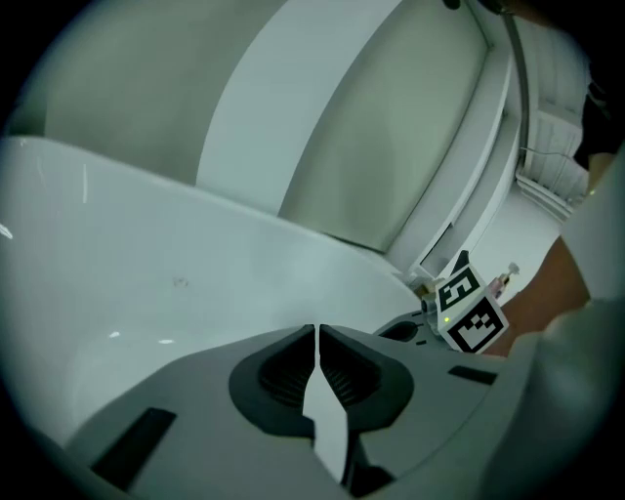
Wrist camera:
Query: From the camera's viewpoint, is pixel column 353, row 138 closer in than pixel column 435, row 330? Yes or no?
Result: No.
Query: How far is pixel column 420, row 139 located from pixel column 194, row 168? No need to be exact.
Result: 97 centimetres.
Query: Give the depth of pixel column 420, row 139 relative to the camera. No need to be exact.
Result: 54 centimetres.
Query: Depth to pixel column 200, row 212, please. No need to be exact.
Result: 26 centimetres.
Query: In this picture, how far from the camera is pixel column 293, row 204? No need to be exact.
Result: 54 centimetres.
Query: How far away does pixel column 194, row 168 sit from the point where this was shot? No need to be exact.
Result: 36 centimetres.
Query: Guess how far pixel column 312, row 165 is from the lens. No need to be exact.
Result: 48 centimetres.
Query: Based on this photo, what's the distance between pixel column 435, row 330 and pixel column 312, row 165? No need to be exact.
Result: 55 centimetres.
